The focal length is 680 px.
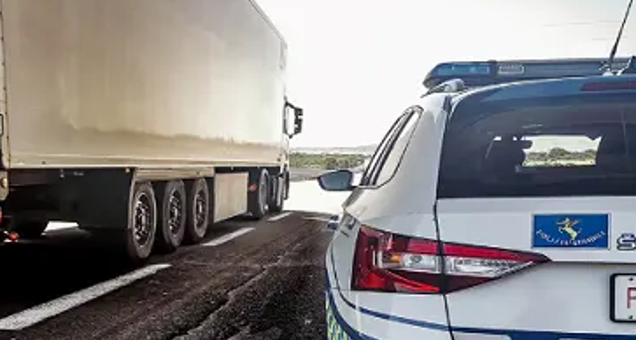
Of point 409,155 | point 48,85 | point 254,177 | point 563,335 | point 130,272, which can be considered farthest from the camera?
point 254,177

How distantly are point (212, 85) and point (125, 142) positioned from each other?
2.95m

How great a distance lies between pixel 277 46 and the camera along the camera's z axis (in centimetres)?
1400

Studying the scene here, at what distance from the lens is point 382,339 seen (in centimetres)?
203

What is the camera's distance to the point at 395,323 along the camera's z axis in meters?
2.02

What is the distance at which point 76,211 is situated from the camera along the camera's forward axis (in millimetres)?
5985

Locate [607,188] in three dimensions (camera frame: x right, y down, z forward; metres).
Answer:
(0.82, 0.06, 2.04)

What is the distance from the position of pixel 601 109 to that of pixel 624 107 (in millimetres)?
86

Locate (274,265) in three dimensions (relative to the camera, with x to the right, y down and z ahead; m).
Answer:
(-0.45, 0.98, 6.89)

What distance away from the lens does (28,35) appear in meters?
4.47

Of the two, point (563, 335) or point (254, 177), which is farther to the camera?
point (254, 177)

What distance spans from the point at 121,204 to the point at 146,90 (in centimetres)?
115

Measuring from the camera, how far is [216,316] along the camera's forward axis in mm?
4570

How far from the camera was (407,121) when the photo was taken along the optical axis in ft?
9.60

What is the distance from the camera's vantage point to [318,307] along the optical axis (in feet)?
16.1

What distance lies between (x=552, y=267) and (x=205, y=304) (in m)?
3.43

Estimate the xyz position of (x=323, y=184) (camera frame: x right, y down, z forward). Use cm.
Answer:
(2, 8, 367)

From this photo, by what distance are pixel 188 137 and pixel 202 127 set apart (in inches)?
21.2

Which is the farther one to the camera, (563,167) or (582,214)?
(563,167)

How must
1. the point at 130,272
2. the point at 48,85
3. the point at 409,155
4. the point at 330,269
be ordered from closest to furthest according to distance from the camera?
the point at 409,155 → the point at 330,269 → the point at 48,85 → the point at 130,272

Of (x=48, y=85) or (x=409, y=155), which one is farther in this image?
(x=48, y=85)

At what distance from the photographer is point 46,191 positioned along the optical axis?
5746 millimetres

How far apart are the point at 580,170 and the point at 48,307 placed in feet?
12.3
